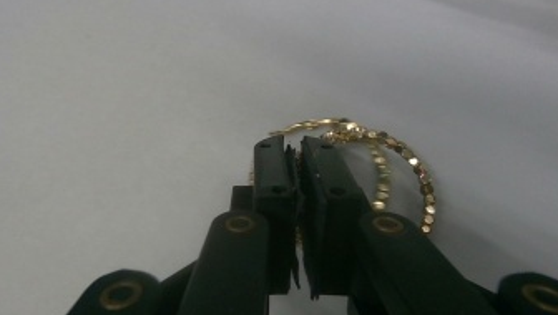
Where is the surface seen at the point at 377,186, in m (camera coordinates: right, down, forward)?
(0.031, 0.009, 0.116)

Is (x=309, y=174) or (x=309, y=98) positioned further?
(x=309, y=98)

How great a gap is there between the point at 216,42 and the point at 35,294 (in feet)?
0.386

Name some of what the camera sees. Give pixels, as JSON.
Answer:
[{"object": "gold bead chain", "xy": [394, 166]}]

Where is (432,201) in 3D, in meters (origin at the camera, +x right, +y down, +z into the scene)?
(0.046, 0.013, 0.111)

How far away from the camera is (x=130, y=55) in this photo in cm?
15.4

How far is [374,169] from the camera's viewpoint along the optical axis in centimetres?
11.8

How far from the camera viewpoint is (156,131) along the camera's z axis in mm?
138

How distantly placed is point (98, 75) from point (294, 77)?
0.088 metres

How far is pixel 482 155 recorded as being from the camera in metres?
0.113

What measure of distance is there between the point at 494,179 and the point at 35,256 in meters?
0.159

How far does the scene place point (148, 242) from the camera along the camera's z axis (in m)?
0.124

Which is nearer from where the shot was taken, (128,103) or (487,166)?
(487,166)

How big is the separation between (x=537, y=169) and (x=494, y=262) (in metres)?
0.031

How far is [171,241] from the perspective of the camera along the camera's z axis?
0.402 ft

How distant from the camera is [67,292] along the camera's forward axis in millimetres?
123

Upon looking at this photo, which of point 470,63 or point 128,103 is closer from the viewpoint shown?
point 470,63

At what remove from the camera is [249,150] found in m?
0.128
